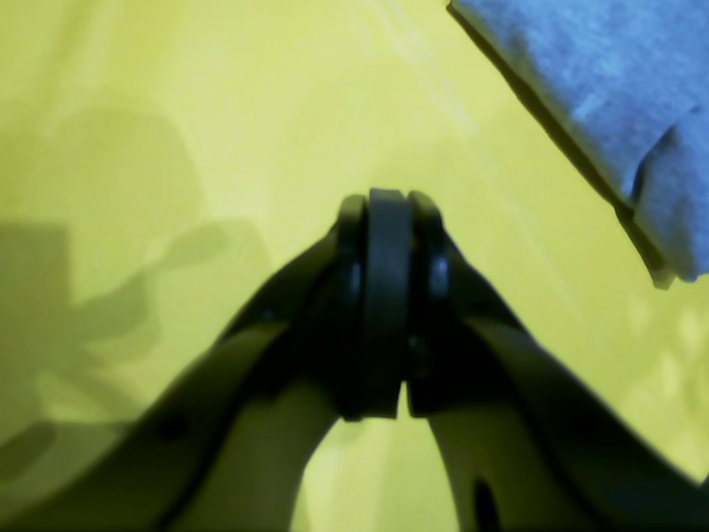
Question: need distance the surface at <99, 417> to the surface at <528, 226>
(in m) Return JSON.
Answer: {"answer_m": 0.191}

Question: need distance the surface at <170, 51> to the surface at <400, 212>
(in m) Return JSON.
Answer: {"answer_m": 0.140}

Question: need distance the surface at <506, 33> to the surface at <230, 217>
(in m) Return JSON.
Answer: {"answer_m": 0.156}

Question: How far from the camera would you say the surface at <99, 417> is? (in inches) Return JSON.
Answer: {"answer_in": 6.7}

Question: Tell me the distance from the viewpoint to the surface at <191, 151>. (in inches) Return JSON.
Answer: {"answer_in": 7.7}

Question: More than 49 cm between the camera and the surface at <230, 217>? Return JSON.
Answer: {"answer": false}

